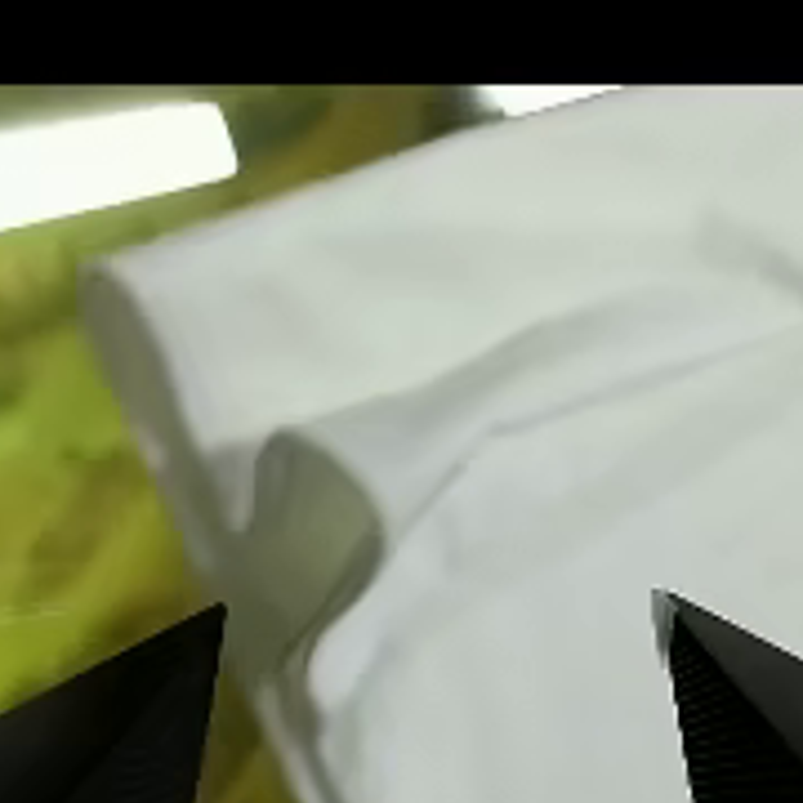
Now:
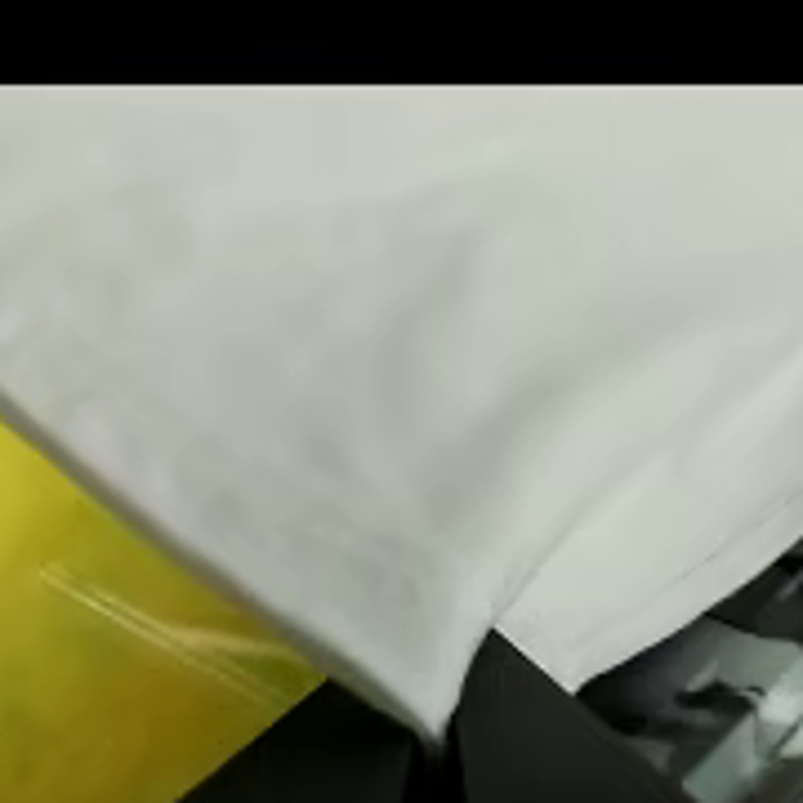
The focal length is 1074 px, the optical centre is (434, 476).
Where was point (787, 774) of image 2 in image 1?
out of view
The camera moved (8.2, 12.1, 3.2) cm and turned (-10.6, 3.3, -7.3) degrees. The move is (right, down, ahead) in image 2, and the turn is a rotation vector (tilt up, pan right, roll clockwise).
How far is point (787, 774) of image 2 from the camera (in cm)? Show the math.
In image 1: out of view, so can't triangulate
Estimated depth ≈ 58.6 cm
